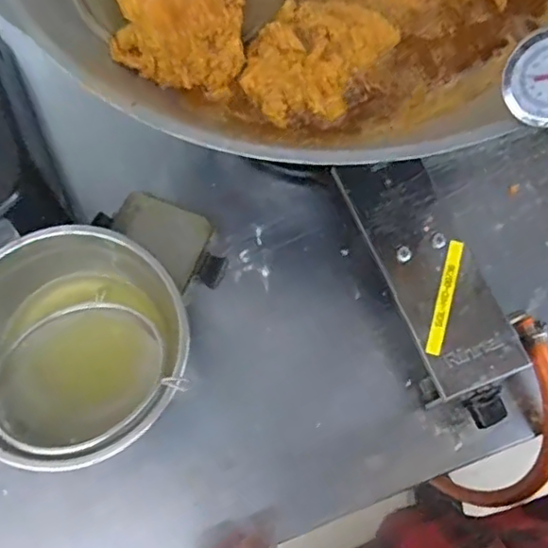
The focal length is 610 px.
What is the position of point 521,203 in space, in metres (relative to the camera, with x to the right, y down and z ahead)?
(0.281, -0.080, 0.690)

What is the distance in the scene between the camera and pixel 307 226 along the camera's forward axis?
65.3 cm

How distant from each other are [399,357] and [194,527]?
0.263 m

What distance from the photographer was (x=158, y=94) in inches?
18.37

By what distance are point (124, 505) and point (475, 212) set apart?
48.4 cm

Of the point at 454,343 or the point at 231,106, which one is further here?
the point at 454,343

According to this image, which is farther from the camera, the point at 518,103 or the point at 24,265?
the point at 24,265

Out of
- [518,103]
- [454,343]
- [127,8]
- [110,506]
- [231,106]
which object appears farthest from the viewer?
[110,506]

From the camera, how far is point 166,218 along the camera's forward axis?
0.662 m

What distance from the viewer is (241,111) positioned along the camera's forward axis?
467mm

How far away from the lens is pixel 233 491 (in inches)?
23.19

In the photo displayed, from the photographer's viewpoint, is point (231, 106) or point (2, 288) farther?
point (2, 288)

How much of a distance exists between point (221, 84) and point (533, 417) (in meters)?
0.436

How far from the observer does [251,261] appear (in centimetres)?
64.8

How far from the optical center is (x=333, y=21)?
479 millimetres

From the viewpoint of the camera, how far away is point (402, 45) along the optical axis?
0.478 metres

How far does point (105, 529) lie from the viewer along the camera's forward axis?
588 millimetres

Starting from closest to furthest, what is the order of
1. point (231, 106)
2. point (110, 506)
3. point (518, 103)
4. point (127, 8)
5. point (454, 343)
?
point (518, 103)
point (127, 8)
point (231, 106)
point (454, 343)
point (110, 506)

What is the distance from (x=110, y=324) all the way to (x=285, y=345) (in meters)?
0.192

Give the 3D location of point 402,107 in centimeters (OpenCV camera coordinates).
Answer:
(9.8, -12.6, 46.5)

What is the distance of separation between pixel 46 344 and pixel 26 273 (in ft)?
0.247

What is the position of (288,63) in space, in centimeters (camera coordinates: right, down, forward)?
(1.1, -15.7, 46.2)

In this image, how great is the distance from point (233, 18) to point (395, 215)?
0.777 ft
